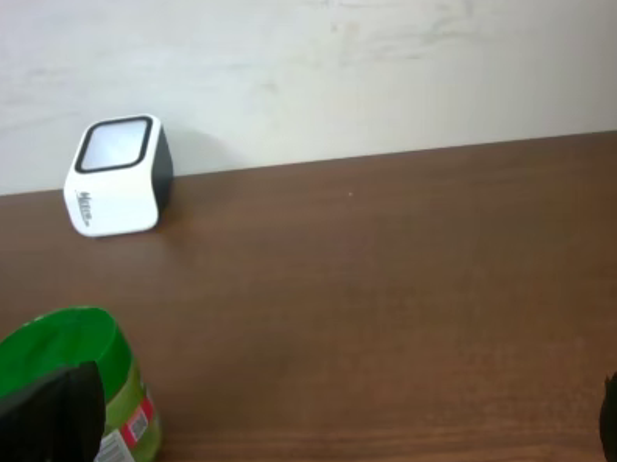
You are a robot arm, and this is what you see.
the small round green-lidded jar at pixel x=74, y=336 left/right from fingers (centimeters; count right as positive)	-13.6
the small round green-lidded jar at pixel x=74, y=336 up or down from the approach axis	down
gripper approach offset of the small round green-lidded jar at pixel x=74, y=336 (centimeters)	13.5
